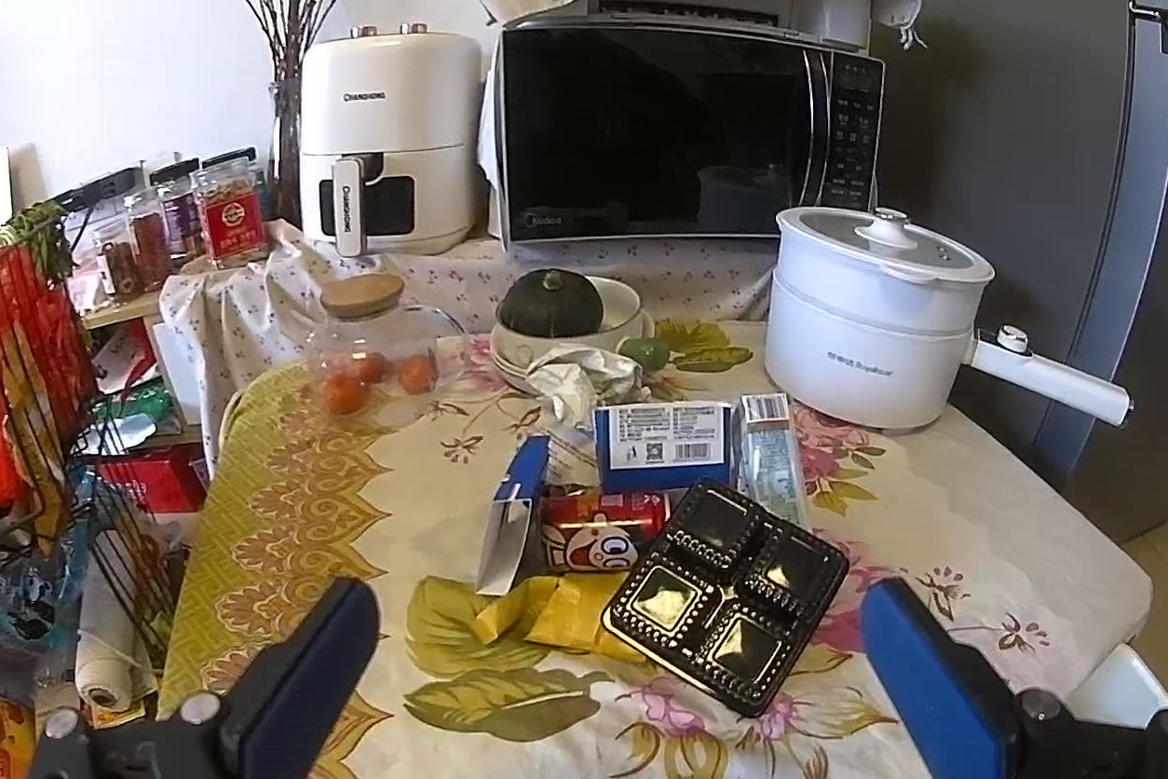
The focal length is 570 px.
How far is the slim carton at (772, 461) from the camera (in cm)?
38.6
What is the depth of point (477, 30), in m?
0.706
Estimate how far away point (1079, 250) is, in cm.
47.4
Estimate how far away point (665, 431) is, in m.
0.382
